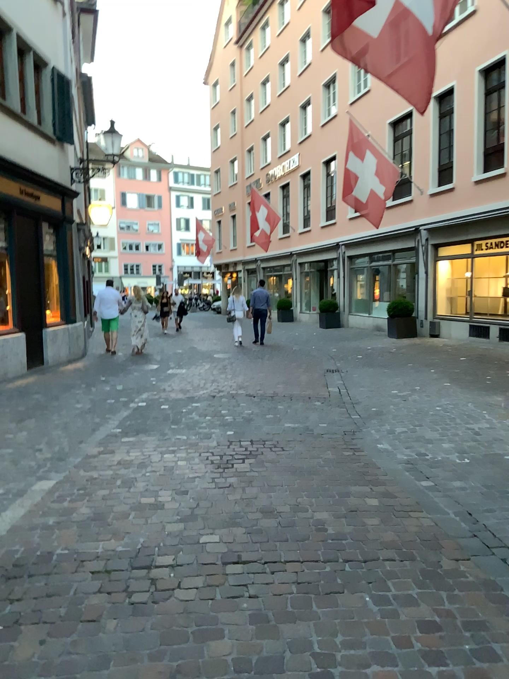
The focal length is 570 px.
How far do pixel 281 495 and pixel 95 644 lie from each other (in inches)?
69.5

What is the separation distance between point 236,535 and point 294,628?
934mm

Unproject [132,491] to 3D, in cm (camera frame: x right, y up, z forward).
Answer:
(-83, -109, 391)

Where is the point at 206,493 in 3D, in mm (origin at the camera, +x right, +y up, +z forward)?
(-317, -1094, 3842)

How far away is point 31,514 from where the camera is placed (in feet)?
11.7

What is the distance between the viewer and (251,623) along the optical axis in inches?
90.5

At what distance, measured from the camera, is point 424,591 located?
2551 mm

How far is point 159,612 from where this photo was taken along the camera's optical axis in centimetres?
240

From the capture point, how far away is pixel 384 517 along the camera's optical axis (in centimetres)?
341

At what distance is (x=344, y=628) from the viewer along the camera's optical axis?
226 cm

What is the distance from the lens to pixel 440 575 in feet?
8.85

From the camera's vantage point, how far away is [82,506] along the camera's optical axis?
3.65 m

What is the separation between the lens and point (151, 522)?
11.1 feet

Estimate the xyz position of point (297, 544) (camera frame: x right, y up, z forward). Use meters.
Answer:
(0.23, -1.14, 3.05)
